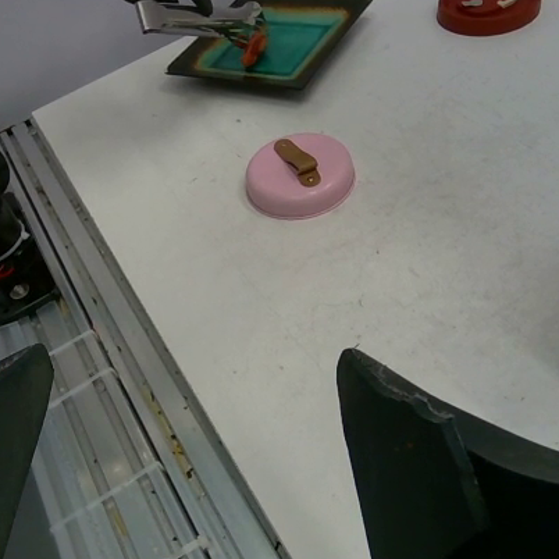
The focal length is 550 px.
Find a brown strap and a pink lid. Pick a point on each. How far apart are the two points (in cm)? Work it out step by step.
Brown strap: pixel (291, 155), depth ≈ 54.2 cm
Pink lid: pixel (276, 192), depth ≈ 52.3 cm
Gap across the image ≈ 4.5 cm
Depth gap = 54.2 − 52.3 = 1.9 cm
Total distance = √(gap across the image² + depth gap²) = √(4.5² + 1.9²) = 4.9 cm
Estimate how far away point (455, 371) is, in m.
0.396
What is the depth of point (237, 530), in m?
0.369
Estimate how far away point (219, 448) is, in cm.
41.0
